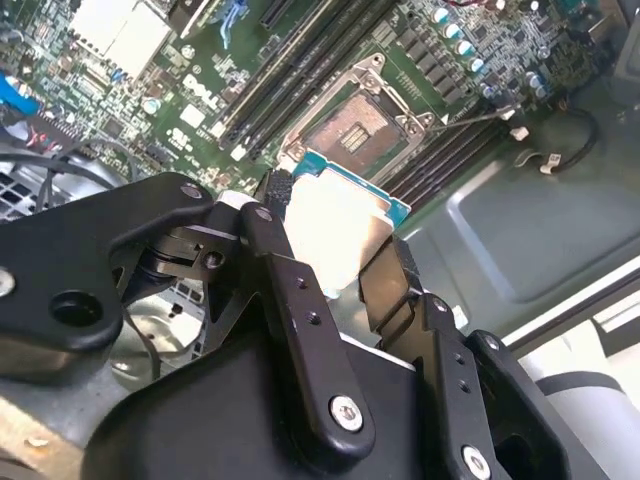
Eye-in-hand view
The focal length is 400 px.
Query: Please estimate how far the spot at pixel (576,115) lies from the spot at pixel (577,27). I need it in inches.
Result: I get 2.2 inches.
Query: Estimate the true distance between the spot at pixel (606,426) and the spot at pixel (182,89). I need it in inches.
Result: Approximately 16.3 inches.
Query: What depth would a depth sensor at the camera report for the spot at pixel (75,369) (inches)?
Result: 2.2 inches from the camera.
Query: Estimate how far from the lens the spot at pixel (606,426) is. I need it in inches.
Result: Around 12.4 inches.
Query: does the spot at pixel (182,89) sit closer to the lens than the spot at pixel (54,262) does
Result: no
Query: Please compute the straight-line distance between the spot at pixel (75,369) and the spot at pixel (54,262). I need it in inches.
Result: Around 0.7 inches, point to point.
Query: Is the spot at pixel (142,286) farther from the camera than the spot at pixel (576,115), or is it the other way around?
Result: The spot at pixel (576,115) is more distant.
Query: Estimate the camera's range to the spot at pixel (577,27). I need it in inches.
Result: It's roughly 10.0 inches from the lens.
